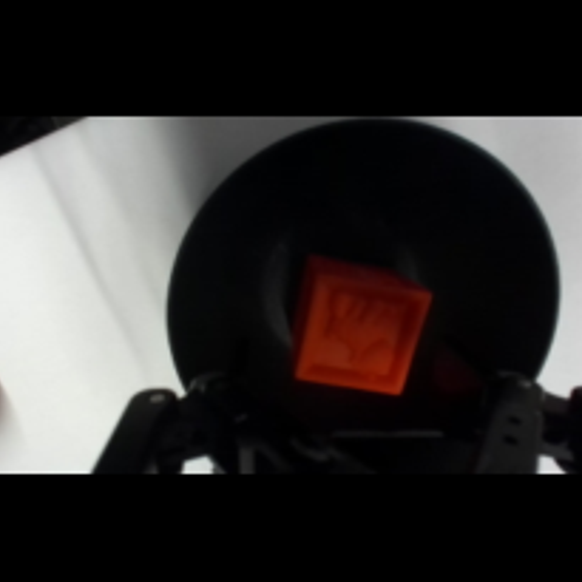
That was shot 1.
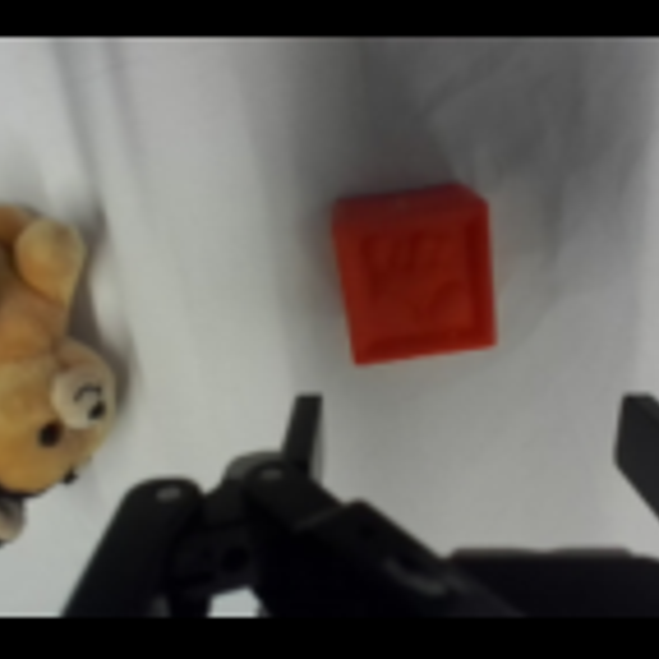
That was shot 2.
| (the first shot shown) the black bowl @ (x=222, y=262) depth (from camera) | 18.4 cm. |
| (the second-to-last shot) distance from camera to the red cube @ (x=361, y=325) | 16.5 cm. |
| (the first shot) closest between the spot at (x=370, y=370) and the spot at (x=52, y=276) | The spot at (x=370, y=370). |
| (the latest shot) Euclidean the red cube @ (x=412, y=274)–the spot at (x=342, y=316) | 6.5 cm. |
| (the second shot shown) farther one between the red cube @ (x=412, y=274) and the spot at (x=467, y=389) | The spot at (x=467, y=389). |
